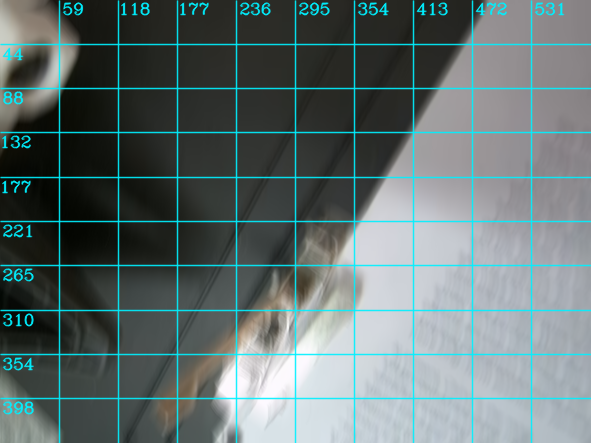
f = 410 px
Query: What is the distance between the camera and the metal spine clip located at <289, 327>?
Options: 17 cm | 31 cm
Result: 17 cm
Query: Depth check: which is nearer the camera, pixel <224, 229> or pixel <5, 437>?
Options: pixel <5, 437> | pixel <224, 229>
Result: pixel <224, 229>
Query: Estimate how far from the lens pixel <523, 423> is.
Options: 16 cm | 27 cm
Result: 16 cm
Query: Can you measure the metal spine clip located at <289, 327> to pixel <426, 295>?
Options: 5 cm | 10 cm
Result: 5 cm
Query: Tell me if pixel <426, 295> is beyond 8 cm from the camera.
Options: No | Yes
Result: Yes
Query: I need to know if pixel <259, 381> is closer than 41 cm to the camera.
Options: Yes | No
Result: Yes
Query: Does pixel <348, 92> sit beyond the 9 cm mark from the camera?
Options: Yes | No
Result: Yes
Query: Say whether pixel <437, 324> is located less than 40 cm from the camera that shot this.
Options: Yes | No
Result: Yes
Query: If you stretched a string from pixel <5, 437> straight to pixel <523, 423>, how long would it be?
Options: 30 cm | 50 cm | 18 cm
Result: 30 cm
